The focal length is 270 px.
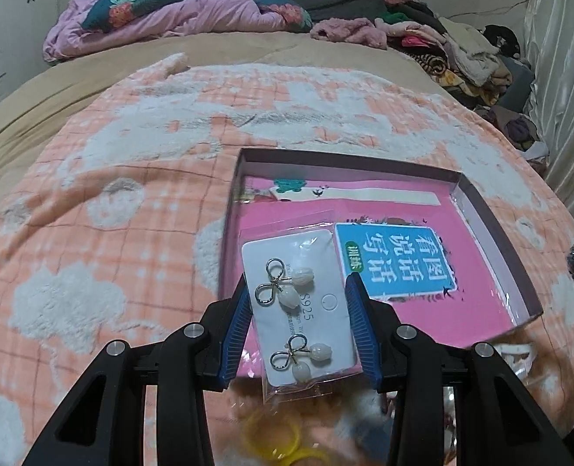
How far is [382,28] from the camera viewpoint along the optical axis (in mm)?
1343

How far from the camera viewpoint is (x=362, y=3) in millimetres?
1322

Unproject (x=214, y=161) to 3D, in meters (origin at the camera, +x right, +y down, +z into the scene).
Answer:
(-0.087, -0.085, 0.306)

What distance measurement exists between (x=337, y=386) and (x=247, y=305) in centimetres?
11.8

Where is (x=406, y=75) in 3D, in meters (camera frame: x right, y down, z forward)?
(0.438, -0.575, 0.794)

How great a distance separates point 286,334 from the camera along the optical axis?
0.101 meters

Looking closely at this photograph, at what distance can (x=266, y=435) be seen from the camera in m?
0.134

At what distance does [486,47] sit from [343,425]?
208.6 cm

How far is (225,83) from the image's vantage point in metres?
0.502

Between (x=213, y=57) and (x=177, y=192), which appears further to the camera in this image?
(x=213, y=57)

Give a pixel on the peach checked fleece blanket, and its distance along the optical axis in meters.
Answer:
(94, 200), 0.250 meters

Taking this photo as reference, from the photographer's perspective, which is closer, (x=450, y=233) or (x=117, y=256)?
(x=117, y=256)

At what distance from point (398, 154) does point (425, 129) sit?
171 mm

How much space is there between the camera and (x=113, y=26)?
78.8 cm

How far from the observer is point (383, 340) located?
0.072 m

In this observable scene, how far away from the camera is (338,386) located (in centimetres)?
16.9

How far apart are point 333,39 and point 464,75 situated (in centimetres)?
89.4

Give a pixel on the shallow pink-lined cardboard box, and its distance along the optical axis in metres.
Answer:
(496, 239), 0.254 metres

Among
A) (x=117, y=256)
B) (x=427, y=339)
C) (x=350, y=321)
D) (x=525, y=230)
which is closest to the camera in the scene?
(x=427, y=339)
